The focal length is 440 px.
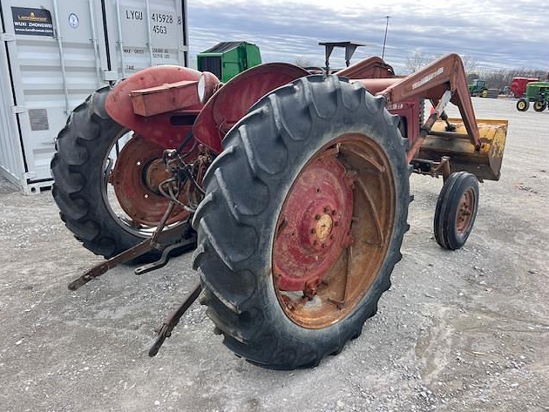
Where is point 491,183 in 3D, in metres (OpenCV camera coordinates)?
(3.41, -0.36, 6.95)

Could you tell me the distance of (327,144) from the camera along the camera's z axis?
2.12 m

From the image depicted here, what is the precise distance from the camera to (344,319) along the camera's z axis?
2.55 metres

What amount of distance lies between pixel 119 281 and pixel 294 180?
209cm

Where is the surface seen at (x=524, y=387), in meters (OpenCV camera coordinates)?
(1.39, 1.01, 2.45)

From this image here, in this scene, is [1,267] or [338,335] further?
[1,267]

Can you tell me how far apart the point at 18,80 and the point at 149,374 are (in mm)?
4690

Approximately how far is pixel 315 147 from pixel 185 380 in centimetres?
144

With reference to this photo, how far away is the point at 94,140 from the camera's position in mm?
3128

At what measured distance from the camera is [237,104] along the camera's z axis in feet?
8.59

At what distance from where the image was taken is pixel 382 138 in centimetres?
240

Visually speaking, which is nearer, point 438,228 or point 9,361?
point 9,361

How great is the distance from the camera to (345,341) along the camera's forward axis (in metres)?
2.55

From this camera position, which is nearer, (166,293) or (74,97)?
(166,293)

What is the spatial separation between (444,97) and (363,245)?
1699 millimetres

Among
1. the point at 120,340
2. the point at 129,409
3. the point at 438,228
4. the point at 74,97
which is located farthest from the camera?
the point at 74,97

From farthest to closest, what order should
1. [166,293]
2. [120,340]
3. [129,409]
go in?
[166,293]
[120,340]
[129,409]

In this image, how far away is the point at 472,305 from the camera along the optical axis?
3313mm

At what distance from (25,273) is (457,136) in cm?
444

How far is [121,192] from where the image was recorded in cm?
352

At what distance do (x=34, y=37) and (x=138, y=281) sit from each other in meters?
3.94

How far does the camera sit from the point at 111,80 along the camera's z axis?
622cm

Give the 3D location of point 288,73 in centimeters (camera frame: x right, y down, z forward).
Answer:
(9, -78, 262)
